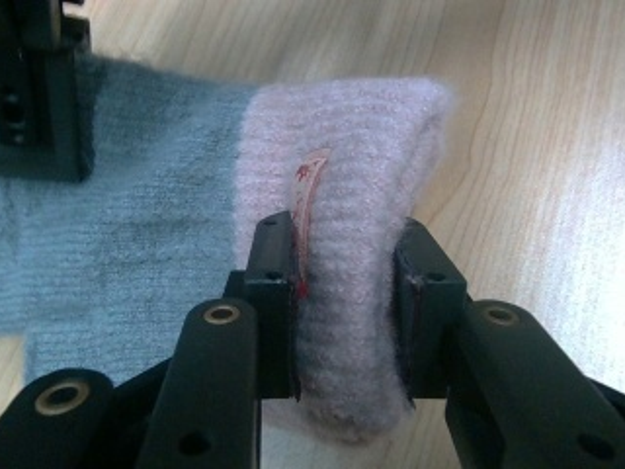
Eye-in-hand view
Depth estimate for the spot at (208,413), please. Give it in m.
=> Looks like 0.051 m.
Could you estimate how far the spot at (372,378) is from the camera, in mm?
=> Close to 86 mm.
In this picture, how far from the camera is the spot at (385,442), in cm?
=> It's about 9.8 cm away.
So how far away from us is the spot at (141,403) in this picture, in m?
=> That's 0.063 m.
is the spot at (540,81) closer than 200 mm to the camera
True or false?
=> True
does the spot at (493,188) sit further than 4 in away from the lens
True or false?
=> True
